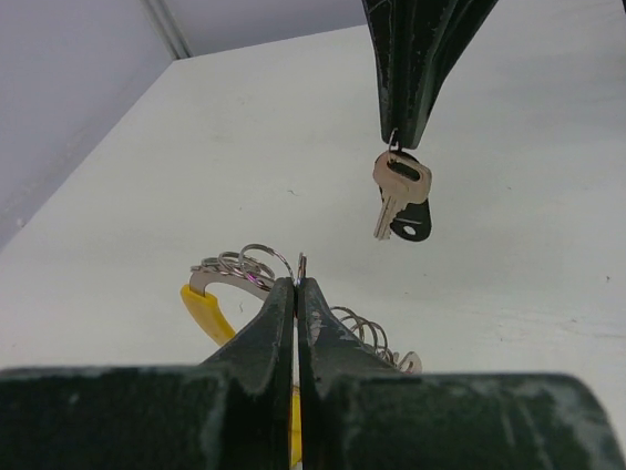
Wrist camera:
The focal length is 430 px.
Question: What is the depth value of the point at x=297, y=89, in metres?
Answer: In camera coordinates, the point at x=297, y=89 has a depth of 0.583 metres.

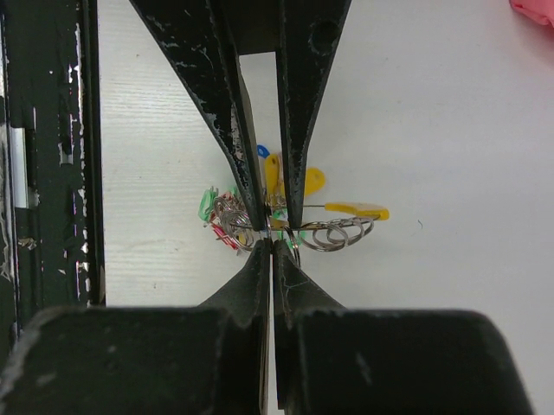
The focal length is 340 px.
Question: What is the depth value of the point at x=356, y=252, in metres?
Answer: In camera coordinates, the point at x=356, y=252 has a depth of 0.334 metres.

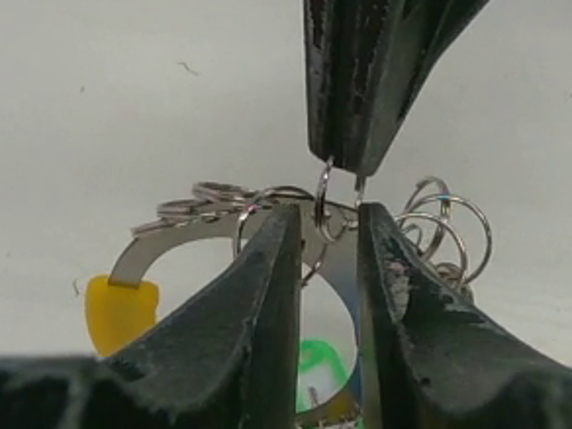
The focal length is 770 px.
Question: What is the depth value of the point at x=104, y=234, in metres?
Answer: In camera coordinates, the point at x=104, y=234 has a depth of 0.355 metres.

